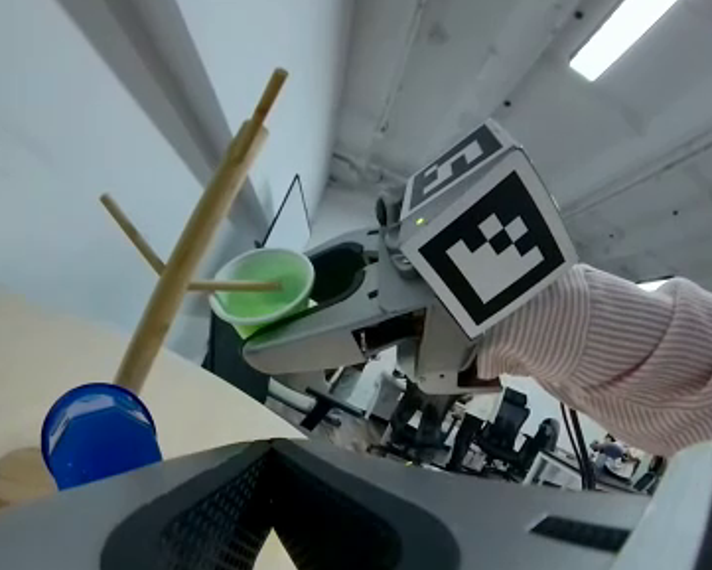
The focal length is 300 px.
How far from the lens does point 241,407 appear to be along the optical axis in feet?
1.828

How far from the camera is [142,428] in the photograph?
3.86 inches

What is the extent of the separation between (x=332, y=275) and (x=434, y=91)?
10.043 ft

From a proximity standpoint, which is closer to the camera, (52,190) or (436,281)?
(436,281)

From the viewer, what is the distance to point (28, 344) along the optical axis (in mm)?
265

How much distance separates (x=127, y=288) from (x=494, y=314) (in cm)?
121.6

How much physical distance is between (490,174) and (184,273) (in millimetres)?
173

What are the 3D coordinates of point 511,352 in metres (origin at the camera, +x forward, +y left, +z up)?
(0.168, -0.090, -0.037)

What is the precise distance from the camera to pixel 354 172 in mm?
4103

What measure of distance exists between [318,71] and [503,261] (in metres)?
2.090

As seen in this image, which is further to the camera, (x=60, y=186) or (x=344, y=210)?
(x=344, y=210)

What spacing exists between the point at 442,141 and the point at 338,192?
1.782m

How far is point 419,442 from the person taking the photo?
2859 mm

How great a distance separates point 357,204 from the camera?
4501mm

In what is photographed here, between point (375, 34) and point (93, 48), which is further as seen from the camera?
point (375, 34)

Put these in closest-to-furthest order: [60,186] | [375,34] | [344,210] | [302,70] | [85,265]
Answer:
[60,186] → [85,265] → [302,70] → [375,34] → [344,210]

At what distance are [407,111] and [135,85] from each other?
2877 millimetres

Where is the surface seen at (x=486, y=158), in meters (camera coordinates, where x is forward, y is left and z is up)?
(0.126, -0.058, 0.054)

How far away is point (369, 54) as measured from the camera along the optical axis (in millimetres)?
2214

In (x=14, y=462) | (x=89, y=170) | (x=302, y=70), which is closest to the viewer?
(x=14, y=462)

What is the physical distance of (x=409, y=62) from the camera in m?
2.339

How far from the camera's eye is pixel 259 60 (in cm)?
91.9

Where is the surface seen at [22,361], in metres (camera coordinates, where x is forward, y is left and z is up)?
(0.226, 0.423, -0.106)
